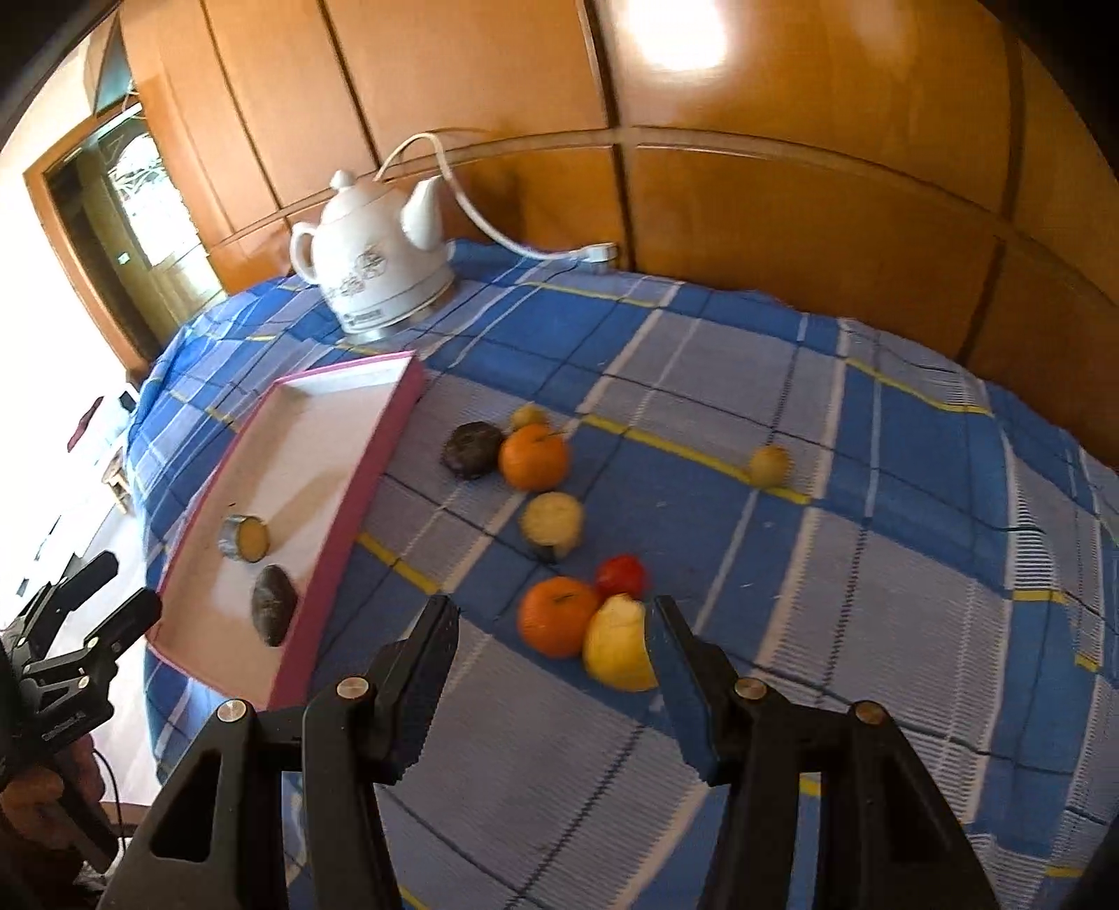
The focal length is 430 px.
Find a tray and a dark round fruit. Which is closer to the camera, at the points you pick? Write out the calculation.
Tray: at (305, 465), depth ≈ 32.9 cm
Dark round fruit: at (472, 450), depth ≈ 27.4 cm
Comparison: 27.4 < 32.9
Closer: dark round fruit
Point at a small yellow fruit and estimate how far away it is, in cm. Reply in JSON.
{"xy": [771, 465], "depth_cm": 23.4}
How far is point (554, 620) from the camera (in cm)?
19.1
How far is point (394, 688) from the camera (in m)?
0.077
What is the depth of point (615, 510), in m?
0.257
